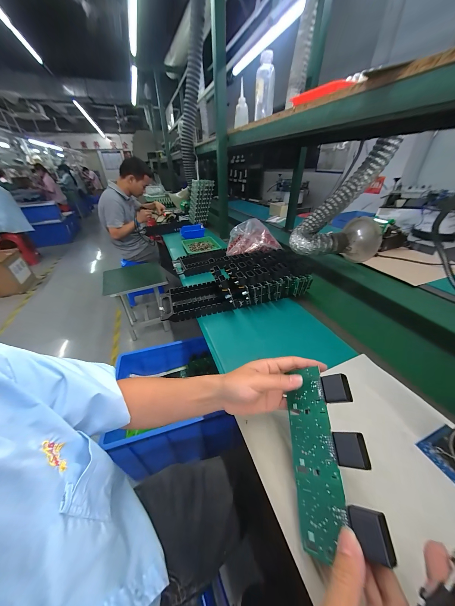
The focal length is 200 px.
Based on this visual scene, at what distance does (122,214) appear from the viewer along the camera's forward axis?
146.2cm

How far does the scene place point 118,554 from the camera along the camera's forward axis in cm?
25.8

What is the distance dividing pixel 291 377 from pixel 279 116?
0.71 meters

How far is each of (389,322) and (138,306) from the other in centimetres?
168.3

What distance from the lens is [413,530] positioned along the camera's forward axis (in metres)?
0.23

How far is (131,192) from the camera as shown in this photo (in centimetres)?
151.1

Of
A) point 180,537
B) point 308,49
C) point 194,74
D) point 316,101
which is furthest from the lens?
point 194,74

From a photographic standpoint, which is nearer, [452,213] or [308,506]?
[308,506]

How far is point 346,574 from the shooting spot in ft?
0.53

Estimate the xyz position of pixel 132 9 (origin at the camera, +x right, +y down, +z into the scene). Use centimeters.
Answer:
(-49.8, -154.8, 103.8)

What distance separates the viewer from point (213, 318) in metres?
0.57

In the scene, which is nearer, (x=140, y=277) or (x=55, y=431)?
(x=55, y=431)

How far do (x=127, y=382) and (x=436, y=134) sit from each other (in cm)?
244.8

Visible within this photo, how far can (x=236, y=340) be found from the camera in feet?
1.74

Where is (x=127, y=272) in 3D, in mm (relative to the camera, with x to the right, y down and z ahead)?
(-760, -233, 1502)

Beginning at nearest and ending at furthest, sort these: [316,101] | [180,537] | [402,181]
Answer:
[180,537] < [316,101] < [402,181]

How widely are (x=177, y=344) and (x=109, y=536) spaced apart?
0.76 m

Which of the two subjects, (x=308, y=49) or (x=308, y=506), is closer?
(x=308, y=506)

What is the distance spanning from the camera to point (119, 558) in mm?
256

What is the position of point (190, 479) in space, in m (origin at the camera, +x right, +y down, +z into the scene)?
(-0.083, 0.391, 0.438)

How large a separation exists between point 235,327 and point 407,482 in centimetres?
40.1

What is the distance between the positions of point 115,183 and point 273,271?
152.4 cm

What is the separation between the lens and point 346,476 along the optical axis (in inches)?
10.67
